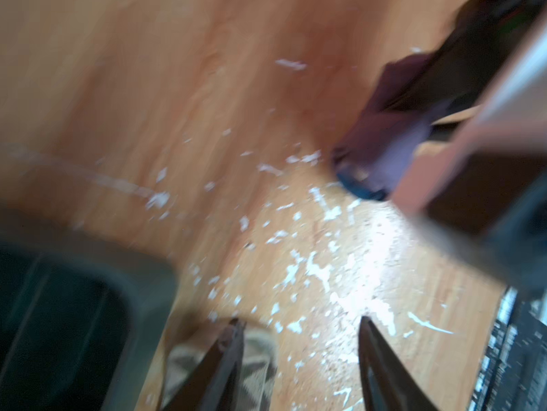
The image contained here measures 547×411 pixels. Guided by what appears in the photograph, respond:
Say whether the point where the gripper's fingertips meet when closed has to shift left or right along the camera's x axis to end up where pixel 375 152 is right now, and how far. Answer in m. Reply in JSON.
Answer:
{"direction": "right", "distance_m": 0.060}

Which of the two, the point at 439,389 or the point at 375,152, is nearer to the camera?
the point at 375,152

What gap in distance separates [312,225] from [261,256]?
0.180 ft

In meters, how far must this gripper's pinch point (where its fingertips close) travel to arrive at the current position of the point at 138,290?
0.09

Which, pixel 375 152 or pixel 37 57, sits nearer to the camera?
pixel 375 152

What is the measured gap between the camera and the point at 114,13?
22.6cm

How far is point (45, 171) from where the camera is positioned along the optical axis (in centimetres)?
21.6

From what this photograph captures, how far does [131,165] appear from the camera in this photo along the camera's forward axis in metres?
0.22

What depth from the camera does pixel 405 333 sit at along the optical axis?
21.3 centimetres

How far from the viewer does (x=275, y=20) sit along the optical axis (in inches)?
9.01

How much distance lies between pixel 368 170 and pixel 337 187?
0.215ft

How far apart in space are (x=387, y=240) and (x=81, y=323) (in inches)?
10.87

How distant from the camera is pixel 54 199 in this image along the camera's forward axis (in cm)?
21.5

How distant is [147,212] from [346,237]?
0.601 feet

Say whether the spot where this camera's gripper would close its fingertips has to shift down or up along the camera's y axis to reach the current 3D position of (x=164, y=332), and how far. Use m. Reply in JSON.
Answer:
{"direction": "down", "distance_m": 0.053}

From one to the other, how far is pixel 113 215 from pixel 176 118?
0.317 ft

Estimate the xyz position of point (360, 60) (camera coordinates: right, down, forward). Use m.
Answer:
(0.092, -0.142, 0.228)

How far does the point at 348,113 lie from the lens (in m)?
0.23

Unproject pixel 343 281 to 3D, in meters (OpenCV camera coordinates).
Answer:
(0.067, 0.067, 0.215)

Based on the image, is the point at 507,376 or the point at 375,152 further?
the point at 507,376

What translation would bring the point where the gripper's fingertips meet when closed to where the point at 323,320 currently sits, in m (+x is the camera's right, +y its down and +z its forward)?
(0.039, 0.051, 0.117)

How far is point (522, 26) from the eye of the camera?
7.7 cm

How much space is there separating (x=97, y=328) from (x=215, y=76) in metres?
0.23

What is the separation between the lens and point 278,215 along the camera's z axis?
21.8 cm

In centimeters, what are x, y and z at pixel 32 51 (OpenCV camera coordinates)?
(-21.0, -12.7, 22.2)
